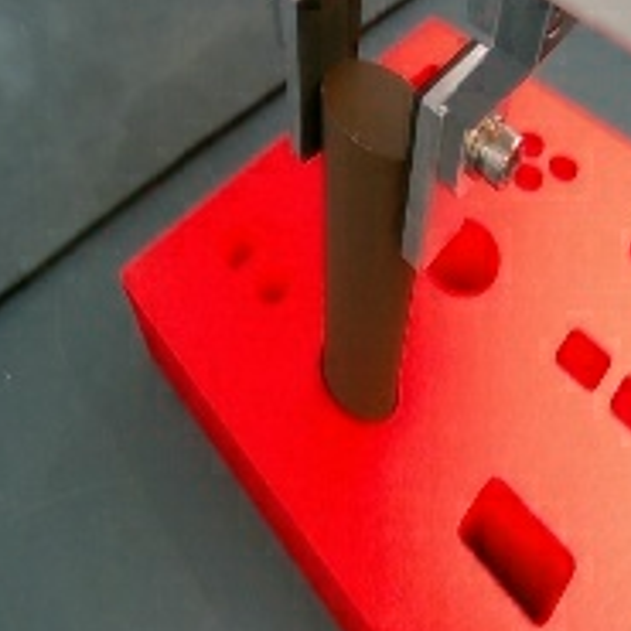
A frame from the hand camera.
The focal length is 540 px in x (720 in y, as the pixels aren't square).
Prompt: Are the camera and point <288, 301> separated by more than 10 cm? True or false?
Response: True.

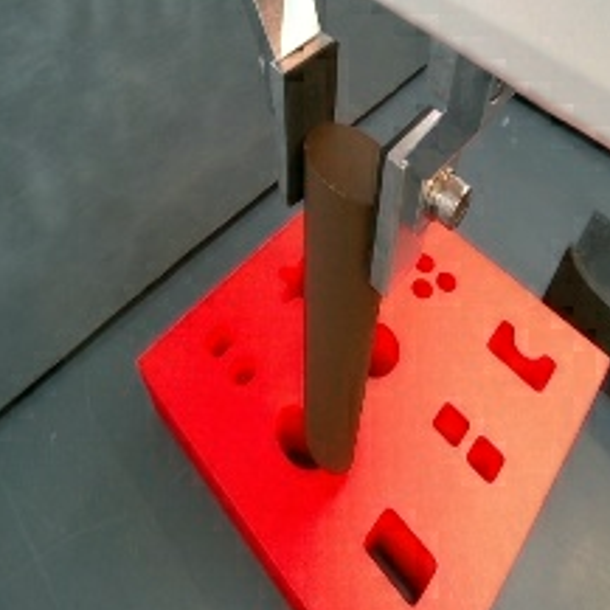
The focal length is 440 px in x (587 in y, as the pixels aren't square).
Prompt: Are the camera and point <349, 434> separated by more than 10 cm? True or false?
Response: True.

